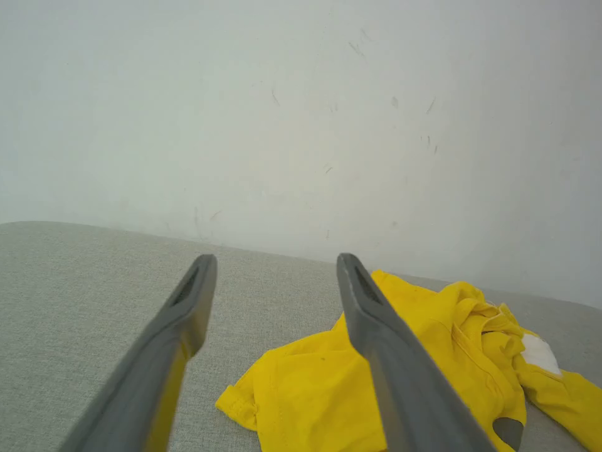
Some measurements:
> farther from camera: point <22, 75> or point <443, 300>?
point <22, 75>
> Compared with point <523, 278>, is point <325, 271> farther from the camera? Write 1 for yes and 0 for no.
0
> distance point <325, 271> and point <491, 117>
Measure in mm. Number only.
401
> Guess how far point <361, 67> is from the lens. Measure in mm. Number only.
501
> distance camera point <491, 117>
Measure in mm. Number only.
540
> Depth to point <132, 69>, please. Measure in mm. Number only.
489
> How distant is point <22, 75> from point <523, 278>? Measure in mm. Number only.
1053
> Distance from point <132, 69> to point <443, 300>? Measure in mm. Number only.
569
